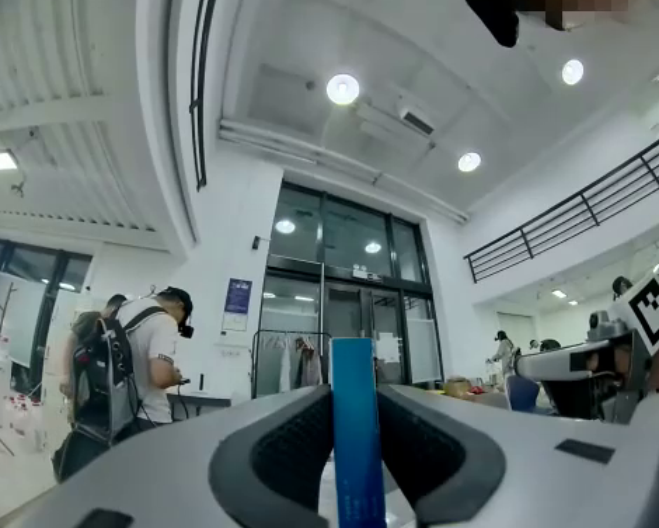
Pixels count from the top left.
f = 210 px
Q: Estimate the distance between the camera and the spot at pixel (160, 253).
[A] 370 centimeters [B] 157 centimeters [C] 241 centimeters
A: C
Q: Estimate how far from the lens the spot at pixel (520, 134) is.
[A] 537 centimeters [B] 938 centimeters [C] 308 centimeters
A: C
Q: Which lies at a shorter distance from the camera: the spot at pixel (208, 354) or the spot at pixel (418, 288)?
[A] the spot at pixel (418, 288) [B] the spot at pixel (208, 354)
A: B
